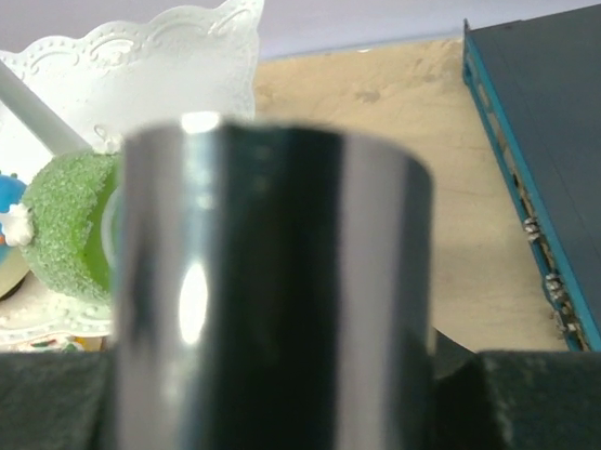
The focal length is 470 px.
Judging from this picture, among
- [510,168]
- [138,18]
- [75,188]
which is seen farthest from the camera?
[138,18]

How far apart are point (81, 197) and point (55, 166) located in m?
0.02

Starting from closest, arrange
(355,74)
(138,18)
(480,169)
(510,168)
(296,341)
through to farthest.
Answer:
(296,341)
(510,168)
(480,169)
(355,74)
(138,18)

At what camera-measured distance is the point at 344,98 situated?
42.3 cm

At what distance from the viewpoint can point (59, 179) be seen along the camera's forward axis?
0.572ft

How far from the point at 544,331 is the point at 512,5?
327mm

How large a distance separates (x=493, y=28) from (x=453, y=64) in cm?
5.6

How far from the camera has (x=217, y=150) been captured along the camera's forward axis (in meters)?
0.06

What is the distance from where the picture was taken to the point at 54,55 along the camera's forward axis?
0.29 meters

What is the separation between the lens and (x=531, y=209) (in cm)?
28.4

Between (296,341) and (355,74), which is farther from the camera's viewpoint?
(355,74)

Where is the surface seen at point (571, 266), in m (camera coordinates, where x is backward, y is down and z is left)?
(-0.243, 0.022, -0.143)

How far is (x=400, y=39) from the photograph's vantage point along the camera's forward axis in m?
0.48

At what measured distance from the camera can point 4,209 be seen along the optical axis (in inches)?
7.92

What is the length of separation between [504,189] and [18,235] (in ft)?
0.96

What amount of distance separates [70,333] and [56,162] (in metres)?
0.07

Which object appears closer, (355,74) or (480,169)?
(480,169)

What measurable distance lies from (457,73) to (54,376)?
43.1 cm

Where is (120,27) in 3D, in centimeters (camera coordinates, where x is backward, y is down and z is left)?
(-27.7, -11.6, 10.5)

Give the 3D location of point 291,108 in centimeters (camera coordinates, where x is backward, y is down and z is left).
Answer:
(-43.2, -10.7, 0.8)

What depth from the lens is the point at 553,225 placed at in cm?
25.8

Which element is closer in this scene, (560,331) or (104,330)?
(104,330)

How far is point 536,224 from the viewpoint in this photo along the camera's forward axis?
0.895 ft
